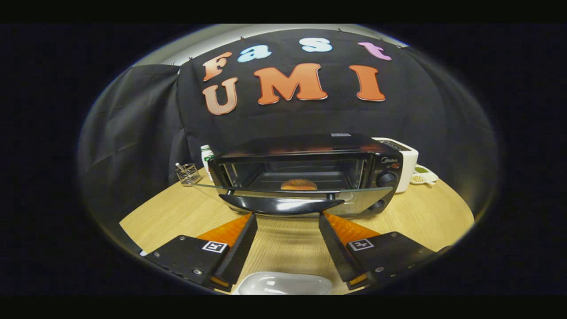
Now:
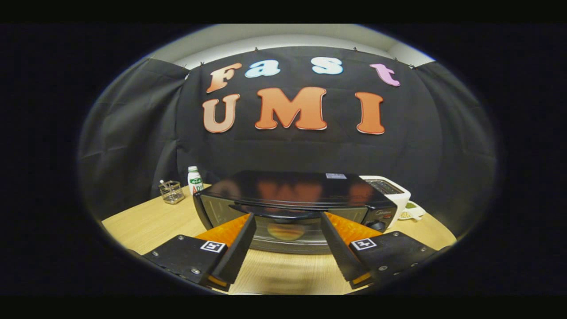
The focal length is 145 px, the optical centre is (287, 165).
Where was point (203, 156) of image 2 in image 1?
[213, 138]
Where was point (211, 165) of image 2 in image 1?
[222, 144]
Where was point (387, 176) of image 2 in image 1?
[394, 138]
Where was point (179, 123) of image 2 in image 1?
[183, 114]
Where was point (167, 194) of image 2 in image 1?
[184, 177]
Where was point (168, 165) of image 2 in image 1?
[181, 152]
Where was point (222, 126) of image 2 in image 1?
[226, 107]
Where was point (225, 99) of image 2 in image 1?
[223, 83]
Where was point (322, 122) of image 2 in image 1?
[322, 92]
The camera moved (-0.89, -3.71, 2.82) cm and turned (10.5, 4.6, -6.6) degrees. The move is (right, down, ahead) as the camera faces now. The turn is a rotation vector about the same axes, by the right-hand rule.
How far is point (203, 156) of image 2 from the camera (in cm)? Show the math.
In image 1: (213, 138)
Lens distortion: too large to triangulate
Depth by eye ≈ 90.0 cm
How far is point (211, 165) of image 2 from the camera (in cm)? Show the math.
In image 1: (222, 144)
Lens distortion: too large to triangulate
Depth by eye ≈ 89.9 cm
